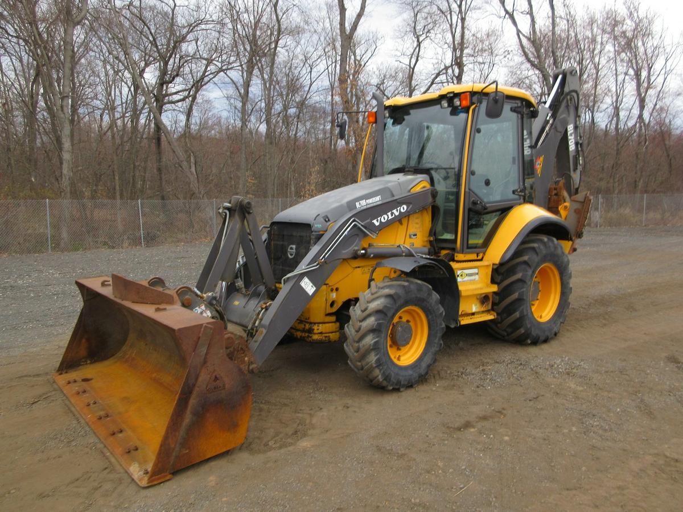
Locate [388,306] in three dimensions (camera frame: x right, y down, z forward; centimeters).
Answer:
(38, 41, 417)

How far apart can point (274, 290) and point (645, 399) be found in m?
3.27

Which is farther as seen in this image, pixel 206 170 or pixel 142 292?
pixel 206 170

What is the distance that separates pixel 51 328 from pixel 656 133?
124 feet

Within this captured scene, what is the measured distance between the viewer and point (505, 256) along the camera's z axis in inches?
206

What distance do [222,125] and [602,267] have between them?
2814cm

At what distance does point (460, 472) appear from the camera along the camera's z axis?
3203 millimetres

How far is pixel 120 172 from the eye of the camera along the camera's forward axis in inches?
938

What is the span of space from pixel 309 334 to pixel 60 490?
2.17 metres

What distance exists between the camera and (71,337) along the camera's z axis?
4.77 m

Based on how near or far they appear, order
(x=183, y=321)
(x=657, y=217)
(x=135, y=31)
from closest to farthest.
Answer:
1. (x=183, y=321)
2. (x=135, y=31)
3. (x=657, y=217)

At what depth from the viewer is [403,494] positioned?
298 cm

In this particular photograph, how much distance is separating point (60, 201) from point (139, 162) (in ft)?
33.0

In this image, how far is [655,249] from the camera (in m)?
14.8

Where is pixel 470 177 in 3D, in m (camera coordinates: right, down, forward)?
(1.30, -0.79, 5.17)

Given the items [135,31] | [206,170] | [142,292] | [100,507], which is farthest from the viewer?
[206,170]

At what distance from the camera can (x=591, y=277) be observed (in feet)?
32.6

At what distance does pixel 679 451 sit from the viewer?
134 inches

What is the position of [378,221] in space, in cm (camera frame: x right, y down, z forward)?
(34, -32, 468)

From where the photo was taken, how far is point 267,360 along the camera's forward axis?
5.22 metres

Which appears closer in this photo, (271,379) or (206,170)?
(271,379)

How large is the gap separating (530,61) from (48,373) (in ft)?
82.7

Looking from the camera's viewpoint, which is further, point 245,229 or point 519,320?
point 519,320
